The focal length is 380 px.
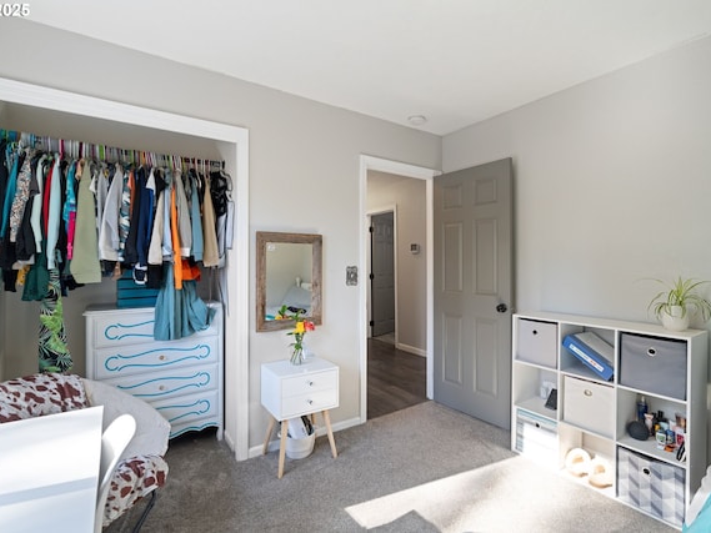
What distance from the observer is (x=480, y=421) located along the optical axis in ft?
9.93

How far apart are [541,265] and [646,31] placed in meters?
1.49

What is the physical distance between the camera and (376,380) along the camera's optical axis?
13.5 ft

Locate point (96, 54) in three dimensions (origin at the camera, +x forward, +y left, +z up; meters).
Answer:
(2.12, 1.40, 1.16)

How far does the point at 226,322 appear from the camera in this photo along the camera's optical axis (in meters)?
2.76

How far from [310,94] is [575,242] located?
2151mm

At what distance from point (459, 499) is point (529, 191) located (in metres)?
2.15

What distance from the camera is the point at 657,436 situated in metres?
1.99

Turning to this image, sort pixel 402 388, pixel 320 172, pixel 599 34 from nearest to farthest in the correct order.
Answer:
pixel 599 34, pixel 320 172, pixel 402 388

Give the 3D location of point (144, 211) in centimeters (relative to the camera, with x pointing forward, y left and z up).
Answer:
(244, 133, 35)

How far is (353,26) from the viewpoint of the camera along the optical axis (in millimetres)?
1943

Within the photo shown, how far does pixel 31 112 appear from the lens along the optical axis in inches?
103

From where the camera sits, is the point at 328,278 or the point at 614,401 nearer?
the point at 614,401

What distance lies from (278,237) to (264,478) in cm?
152

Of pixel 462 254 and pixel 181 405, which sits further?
pixel 462 254

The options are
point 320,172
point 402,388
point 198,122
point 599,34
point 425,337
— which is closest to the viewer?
point 599,34

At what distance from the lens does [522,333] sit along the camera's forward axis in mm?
2555

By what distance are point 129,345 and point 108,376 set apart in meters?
0.22

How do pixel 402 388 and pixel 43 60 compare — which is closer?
pixel 43 60

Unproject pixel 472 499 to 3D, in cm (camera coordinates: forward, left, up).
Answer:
(203, -65, -128)

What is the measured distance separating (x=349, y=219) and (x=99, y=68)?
5.78 ft

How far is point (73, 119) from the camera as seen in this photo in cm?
278

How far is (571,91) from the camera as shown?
2526 millimetres
